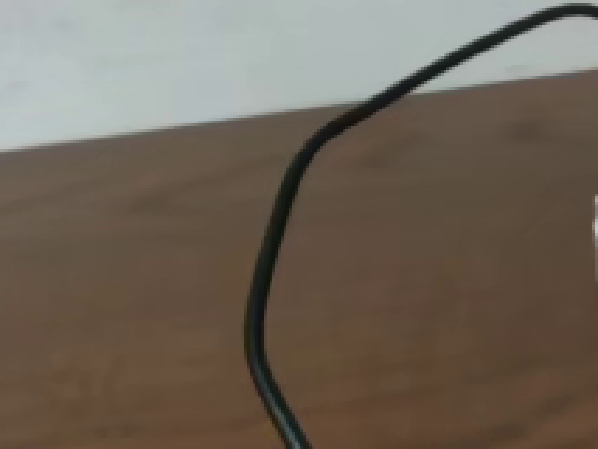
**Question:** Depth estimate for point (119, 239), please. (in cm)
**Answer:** 52.0 centimetres

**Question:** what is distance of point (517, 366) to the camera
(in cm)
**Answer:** 36.1 centimetres

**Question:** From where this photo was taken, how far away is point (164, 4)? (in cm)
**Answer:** 59.8 centimetres

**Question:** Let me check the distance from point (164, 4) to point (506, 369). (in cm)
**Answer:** 34.9 centimetres

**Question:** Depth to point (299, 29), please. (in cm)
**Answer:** 60.0 centimetres

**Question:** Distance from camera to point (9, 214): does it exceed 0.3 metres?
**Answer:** yes

